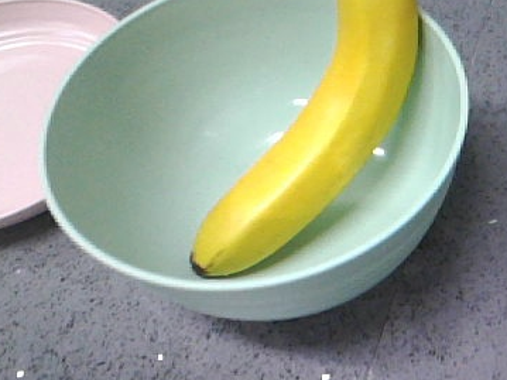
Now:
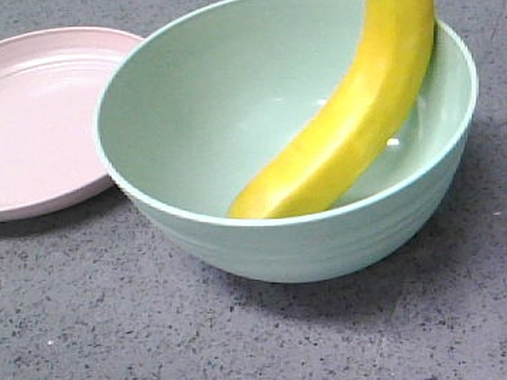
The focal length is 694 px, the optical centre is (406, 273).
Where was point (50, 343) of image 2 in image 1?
[19, 376]
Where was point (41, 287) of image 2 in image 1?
[7, 310]
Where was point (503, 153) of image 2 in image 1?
[501, 146]
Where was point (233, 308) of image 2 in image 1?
[210, 335]
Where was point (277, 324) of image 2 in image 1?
[257, 354]
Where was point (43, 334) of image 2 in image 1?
[11, 364]
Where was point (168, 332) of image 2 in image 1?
[142, 363]
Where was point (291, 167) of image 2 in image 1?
[266, 185]
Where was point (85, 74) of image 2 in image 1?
[45, 50]
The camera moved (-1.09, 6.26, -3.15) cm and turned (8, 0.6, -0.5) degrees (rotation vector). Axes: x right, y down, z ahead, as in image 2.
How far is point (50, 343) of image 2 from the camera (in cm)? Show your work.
Same point in image 1: (19, 376)
Lens distortion: small
Without the rotation = (19, 376) rotated by (-8, -0.6, 0.5) degrees = (-4, 475)
Parallax in y = 475 - 343 = 132 px
Pixels from centre = 475 - 273 = 202 px
Depth = (focal length * move down - pixels from centre * move ahead) / parallax = (694 * 6.26 - 202 * (-3.15)) / 132 = (4344.44 - (-636.3)) / 132 = 4980.74 / 132 = 37.7 cm
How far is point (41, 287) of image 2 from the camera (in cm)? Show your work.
Same point in image 1: (7, 310)
Lens distortion: small
Without the rotation = (7, 310) rotated by (-8, -0.6, 0.5) degrees = (-10, 405)
Parallax in y = 405 - 287 = 118 px
Pixels from centre = 405 - 273 = 132 px
Depth = (focal length * move down - pixels from centre * move ahead) / parallax = (694 * 6.26 - 132 * (-3.15)) / 118 = (4344.44 - (-415.8)) / 118 = 4760.24 / 118 = 40.3 cm
